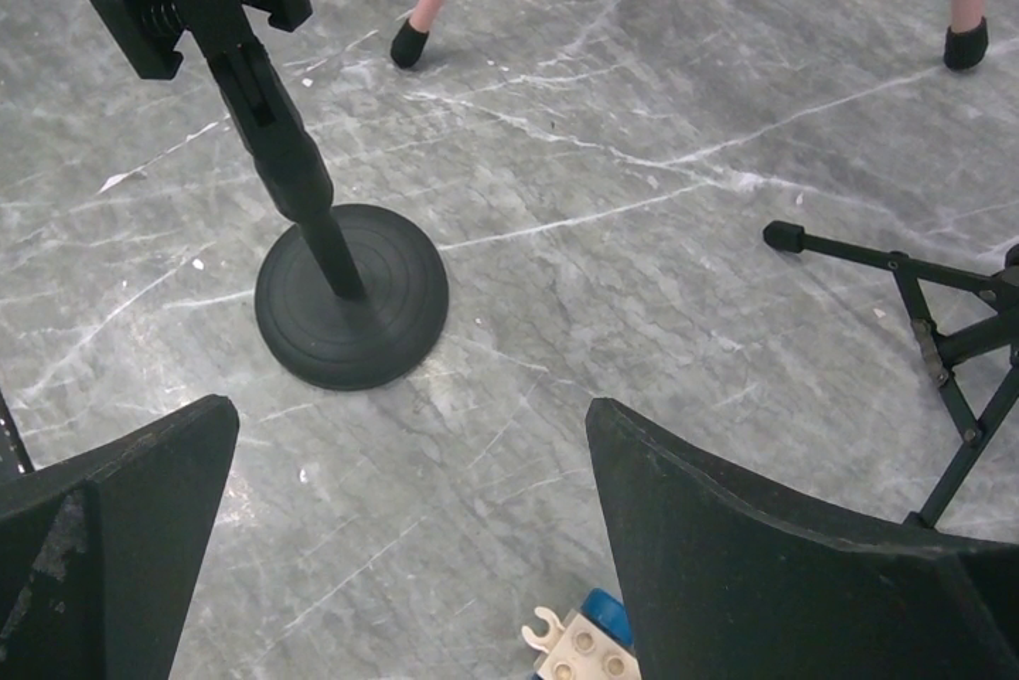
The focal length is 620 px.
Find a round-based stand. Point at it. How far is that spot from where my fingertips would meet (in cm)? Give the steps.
Where the fingertips would meet: pixel (406, 414), depth ≈ 14.9 cm
Round-based stand: pixel (350, 343), depth ≈ 33.3 cm
Ahead = object depth - fingertip depth = 33.3 - 14.9 = 18.4 cm
Right of the fingertips ≈ -3.7 cm
Down from the fingertips ≈ -1.5 cm
Straight-line distance = √(ahead² + right² + down²) = √(18.4² + (-3.7)² + (-1.5)²) = 18.8 cm
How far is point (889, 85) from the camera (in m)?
0.376
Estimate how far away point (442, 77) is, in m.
0.400
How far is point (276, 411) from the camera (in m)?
0.338
